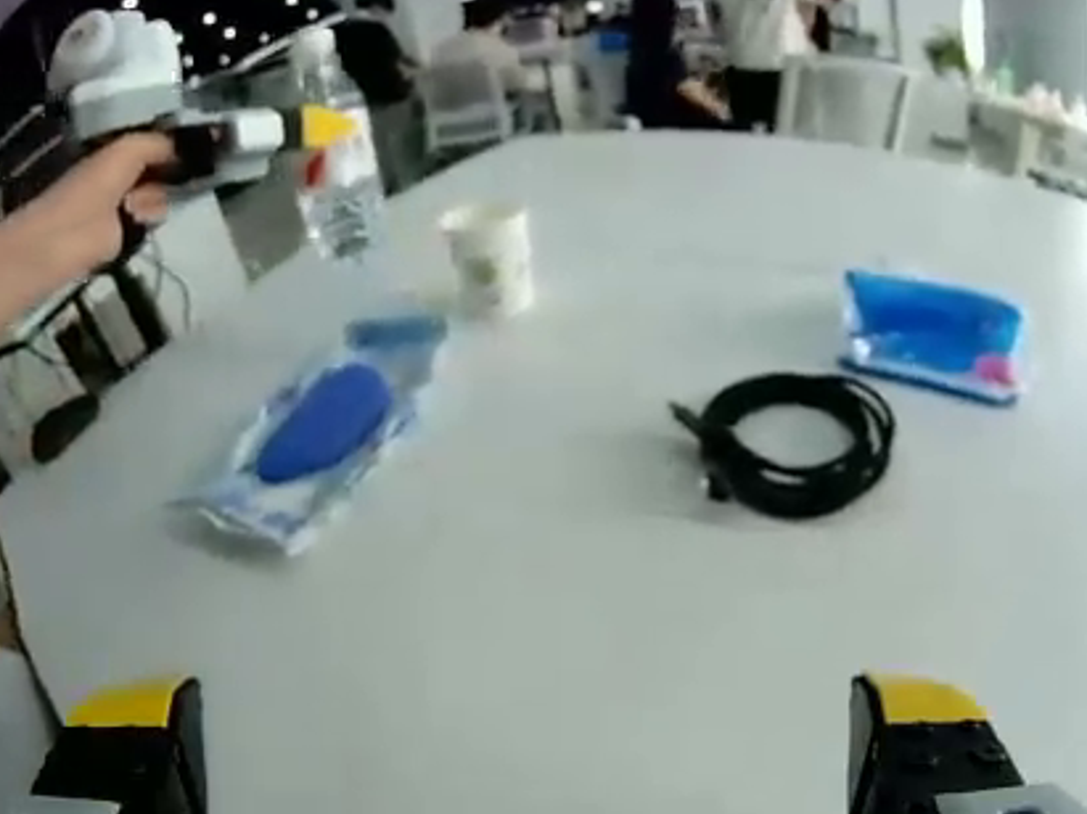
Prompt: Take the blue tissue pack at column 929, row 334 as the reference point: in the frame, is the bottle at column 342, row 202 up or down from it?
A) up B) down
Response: A

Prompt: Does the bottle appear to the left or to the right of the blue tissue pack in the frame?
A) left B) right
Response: A

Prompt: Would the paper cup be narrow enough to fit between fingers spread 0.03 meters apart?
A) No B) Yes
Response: A

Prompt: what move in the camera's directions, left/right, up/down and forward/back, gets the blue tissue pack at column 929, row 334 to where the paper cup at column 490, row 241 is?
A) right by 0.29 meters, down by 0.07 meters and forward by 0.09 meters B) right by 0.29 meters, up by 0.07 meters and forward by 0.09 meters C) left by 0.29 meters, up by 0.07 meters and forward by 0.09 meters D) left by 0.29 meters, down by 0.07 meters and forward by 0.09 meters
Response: C

